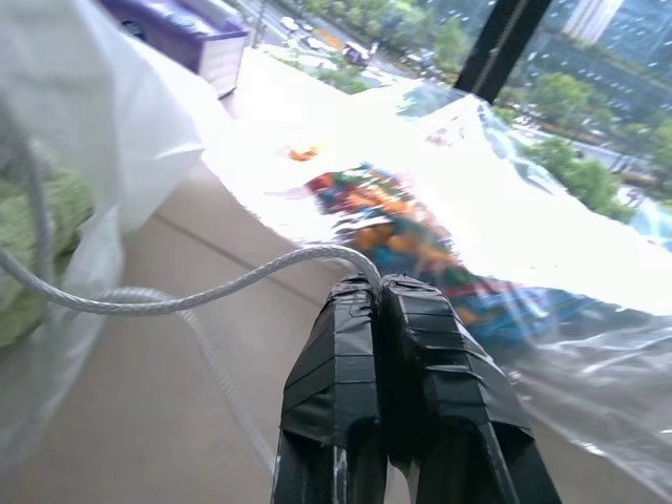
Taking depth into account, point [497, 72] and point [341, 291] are 55.5 cm apart.
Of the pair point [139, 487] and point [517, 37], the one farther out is point [517, 37].
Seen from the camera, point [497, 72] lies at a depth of 53.8 cm.
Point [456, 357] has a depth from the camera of 6.5 cm.
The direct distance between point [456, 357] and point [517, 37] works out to 57.3 cm.
